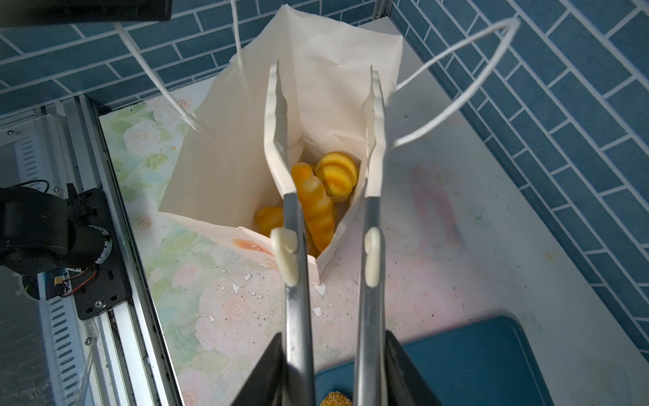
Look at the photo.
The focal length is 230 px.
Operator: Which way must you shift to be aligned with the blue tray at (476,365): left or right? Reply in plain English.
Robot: Relative to my fingers, the blue tray is on my right.
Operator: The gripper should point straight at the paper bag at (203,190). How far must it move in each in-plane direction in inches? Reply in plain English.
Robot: The planar move that aligns the end effector with the paper bag is 4.1 inches to the left and 0.6 inches up.
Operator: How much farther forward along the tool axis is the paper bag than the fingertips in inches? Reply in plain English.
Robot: Along where the gripper points, the separation between its tips and the paper bag is 4.7 inches.
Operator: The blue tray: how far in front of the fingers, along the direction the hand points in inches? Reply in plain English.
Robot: Moving straight along its axis, the tool tip reaches the level of the blue tray after 6.5 inches.
